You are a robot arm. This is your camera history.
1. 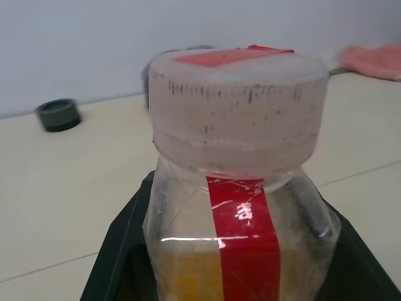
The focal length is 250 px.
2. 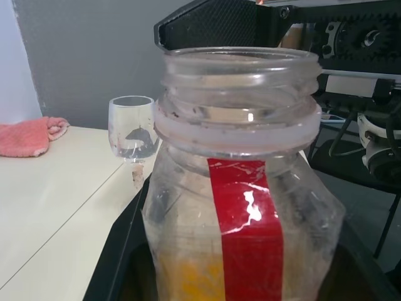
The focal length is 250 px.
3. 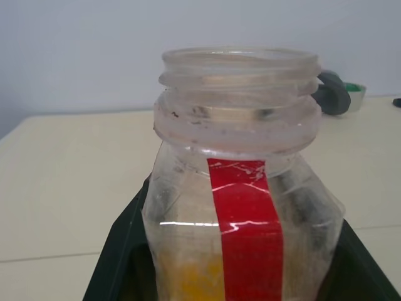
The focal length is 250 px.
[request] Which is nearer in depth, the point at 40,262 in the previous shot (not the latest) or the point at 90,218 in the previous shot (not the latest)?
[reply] the point at 40,262 in the previous shot (not the latest)
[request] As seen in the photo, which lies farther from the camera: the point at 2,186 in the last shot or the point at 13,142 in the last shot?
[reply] the point at 13,142 in the last shot
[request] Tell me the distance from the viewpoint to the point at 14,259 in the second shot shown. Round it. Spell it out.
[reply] thirty-one centimetres
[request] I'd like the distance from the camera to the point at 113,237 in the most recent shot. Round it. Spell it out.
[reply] six centimetres
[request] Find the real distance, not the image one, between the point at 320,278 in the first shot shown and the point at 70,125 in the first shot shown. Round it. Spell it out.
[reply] forty-three centimetres
